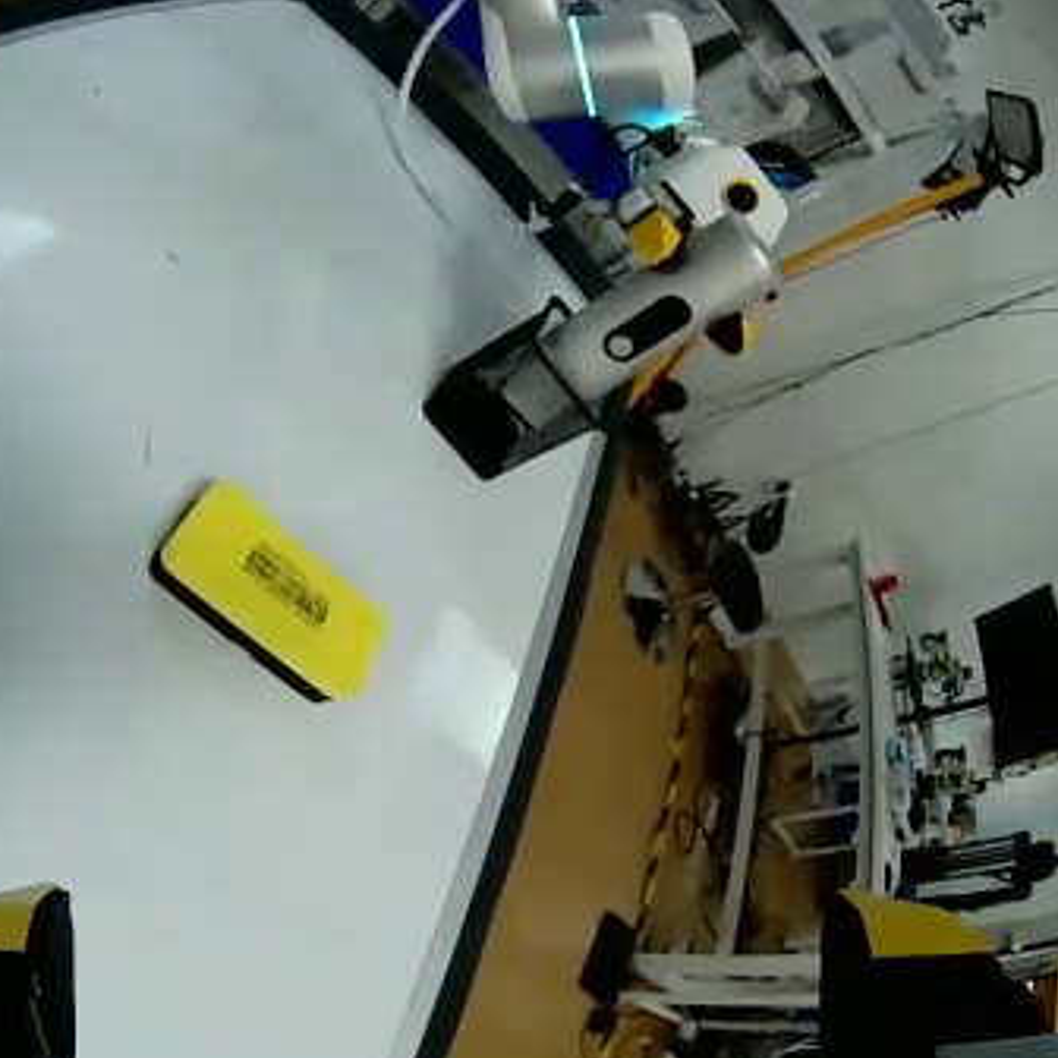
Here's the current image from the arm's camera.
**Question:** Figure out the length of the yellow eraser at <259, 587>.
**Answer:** 11.0 cm.

